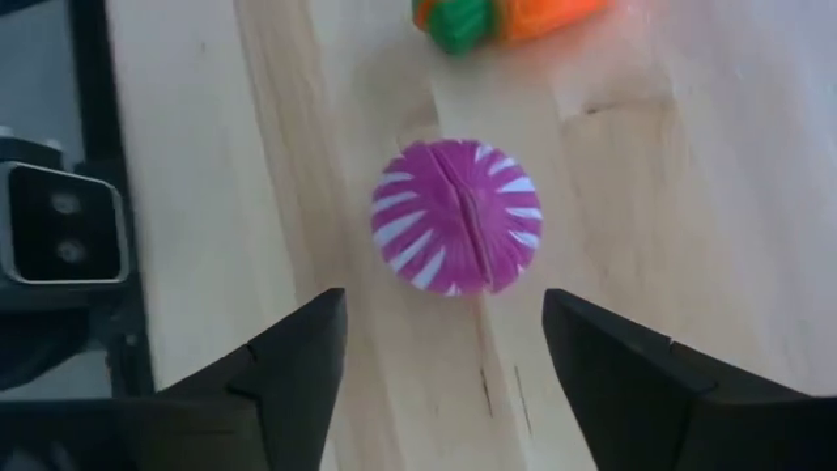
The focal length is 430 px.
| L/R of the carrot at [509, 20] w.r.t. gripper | Right |
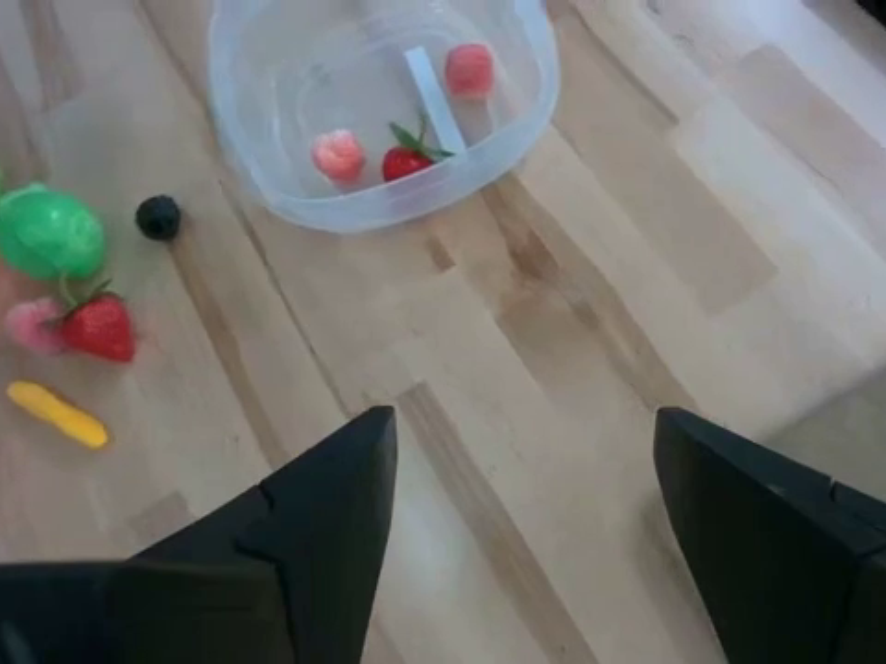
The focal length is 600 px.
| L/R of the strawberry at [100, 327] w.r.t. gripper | Left |
